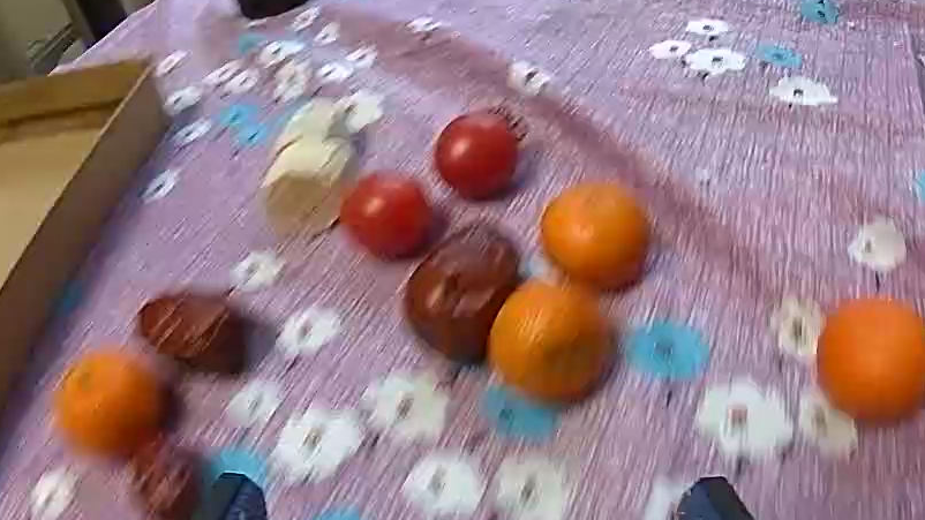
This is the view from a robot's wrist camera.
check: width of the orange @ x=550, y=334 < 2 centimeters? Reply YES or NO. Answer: NO.
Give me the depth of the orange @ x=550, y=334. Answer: 0.178 meters.
